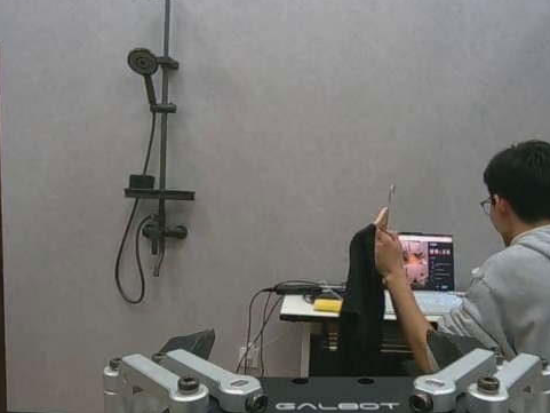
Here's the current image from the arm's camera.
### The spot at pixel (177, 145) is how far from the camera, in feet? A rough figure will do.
7 feet

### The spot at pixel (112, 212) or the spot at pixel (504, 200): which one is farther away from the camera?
the spot at pixel (112, 212)

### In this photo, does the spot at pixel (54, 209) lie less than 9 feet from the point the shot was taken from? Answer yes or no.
yes

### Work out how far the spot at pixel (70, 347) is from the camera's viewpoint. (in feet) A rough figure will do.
7 feet

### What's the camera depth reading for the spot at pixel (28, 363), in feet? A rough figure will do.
7 feet

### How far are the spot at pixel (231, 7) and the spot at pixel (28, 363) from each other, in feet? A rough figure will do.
6 feet

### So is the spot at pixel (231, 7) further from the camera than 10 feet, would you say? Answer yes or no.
no

